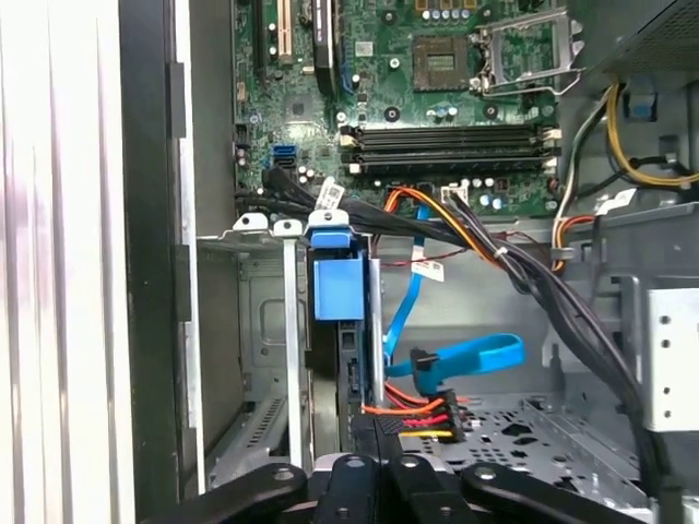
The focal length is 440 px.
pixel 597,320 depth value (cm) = 24
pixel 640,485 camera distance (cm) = 20
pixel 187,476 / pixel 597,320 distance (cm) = 22
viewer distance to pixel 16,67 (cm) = 35
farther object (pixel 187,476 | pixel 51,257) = pixel 51,257
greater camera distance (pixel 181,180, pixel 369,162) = pixel 369,162
